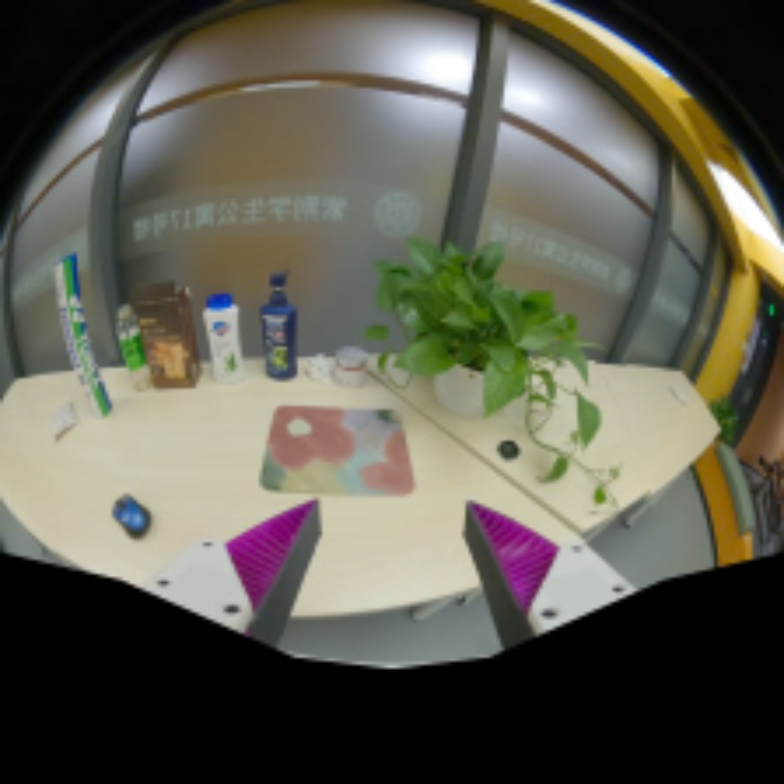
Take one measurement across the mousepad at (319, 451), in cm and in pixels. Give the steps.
Actual size ≈ 25.5 cm
Edges: (267, 451), (407, 451)
Size in pixels = 407 - 267 = 140 px
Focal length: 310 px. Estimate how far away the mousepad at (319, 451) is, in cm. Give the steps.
Depth = focal length * actual size / size in pixels = 310 * 25.5 / 140 = 56.5 cm
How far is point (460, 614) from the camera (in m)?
0.938
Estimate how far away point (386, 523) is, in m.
0.435
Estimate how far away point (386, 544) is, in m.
0.406
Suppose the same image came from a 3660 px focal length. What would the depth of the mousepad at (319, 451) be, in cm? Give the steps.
Depth = focal length * actual size / size in pixels = 3660 * 25.5 / 140 = 666.6 cm
